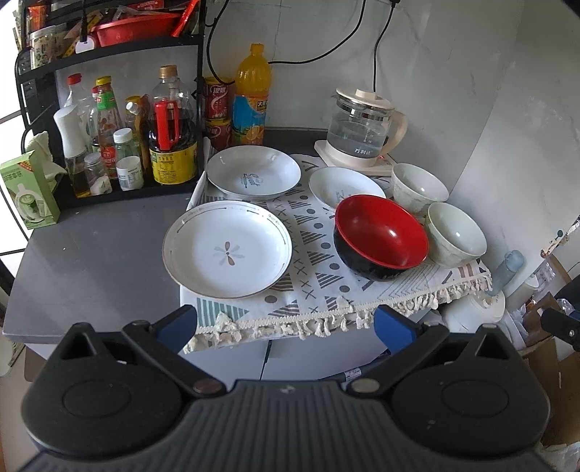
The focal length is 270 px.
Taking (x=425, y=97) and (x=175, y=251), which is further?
(x=425, y=97)

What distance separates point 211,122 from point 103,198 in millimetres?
292

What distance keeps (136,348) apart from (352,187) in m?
0.582

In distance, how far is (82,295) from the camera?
32.9 centimetres

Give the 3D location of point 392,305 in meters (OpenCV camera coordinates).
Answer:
(0.177, 0.105, 0.417)

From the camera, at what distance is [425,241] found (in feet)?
1.320

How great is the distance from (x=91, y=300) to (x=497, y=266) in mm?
1354

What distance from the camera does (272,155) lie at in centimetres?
60.2

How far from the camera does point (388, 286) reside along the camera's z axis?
16.86 inches

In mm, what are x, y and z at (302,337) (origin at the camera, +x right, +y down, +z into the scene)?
(24, 137, 371)

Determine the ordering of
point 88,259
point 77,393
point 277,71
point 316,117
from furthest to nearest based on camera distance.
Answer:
1. point 316,117
2. point 277,71
3. point 88,259
4. point 77,393

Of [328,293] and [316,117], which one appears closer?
[328,293]

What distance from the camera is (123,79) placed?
44.7 centimetres

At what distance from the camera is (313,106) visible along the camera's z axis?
667 mm

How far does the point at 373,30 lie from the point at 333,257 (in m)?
0.601

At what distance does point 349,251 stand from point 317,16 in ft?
1.817

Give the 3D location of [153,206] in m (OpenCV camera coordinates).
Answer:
(-0.258, -0.069, 0.481)

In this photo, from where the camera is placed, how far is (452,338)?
8.0 cm

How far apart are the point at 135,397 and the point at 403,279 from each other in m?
0.462

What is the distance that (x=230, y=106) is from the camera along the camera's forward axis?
56.1cm

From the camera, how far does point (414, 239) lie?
0.426 m

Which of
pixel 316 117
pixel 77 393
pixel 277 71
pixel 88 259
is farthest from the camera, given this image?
pixel 316 117

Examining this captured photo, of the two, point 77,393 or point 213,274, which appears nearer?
point 77,393
